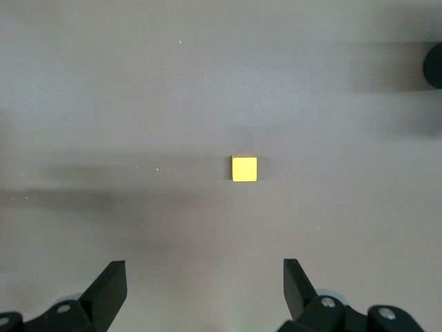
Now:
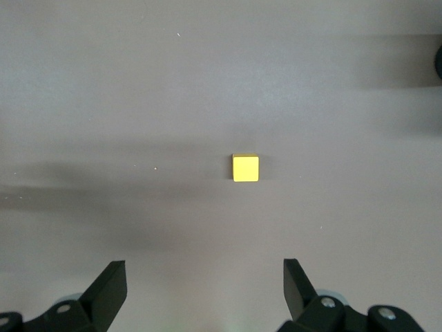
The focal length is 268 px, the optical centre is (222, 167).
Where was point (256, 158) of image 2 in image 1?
[254, 159]
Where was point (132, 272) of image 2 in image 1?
[134, 272]
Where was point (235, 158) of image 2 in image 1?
[234, 159]
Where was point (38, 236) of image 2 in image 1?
[42, 236]
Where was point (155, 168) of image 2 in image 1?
[157, 169]
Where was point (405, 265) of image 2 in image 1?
[400, 264]
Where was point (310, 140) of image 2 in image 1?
[306, 142]
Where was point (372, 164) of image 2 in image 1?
[366, 165]
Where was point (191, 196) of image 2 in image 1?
[192, 196]
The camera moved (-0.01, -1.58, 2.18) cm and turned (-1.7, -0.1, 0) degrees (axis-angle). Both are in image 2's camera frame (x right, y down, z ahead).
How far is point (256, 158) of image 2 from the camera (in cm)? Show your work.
Match in image 1: (254, 159)
Lens distortion: small
Corrected for the turn = (254, 159) rotated by (1.7, 0.1, 0) degrees = (255, 151)
Disparity in y = 151 - 158 = -7 px, too small to triangulate
Depth by eye ≈ 52.5 cm
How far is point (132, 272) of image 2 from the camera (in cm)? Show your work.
Match in image 1: (134, 272)
Lens distortion: small
Corrected for the turn = (134, 272) rotated by (1.7, 0.1, 0) degrees = (135, 263)
Disparity in y = 263 - 272 = -9 px, too small to triangulate
Depth by eye ≈ 62.8 cm
